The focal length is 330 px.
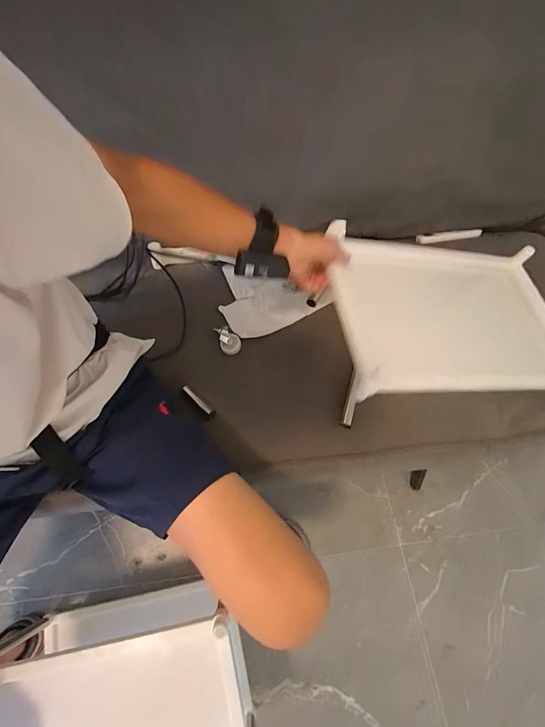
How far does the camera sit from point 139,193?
36.7 centimetres

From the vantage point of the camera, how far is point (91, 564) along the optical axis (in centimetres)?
70.5

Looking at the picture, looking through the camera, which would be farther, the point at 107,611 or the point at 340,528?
the point at 340,528

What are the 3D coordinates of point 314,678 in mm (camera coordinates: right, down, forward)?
(92, 715, 655)

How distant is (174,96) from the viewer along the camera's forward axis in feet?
1.753

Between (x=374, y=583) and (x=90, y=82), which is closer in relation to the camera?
(x=90, y=82)

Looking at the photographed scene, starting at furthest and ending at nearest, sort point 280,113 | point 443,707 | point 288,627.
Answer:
point 443,707
point 280,113
point 288,627

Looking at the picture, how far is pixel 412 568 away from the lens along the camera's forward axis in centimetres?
78.1

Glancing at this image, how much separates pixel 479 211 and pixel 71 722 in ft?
4.210

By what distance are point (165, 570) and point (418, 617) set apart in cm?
62.2

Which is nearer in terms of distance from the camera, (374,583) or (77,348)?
(77,348)

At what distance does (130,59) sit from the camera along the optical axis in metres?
0.496

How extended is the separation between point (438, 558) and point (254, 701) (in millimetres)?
540

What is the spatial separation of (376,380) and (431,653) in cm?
72.0

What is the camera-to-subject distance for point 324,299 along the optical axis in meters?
0.704

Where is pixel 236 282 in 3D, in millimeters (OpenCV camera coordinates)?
(-85, -162, 722)

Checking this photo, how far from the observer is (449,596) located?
773 mm

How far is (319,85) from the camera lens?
0.615 m

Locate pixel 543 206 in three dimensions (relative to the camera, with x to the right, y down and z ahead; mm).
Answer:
(562, -316, 815)

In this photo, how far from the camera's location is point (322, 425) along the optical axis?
627 mm

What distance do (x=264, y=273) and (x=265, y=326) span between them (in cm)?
23.0

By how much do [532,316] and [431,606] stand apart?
0.679m

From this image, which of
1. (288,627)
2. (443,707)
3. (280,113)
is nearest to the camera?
(288,627)
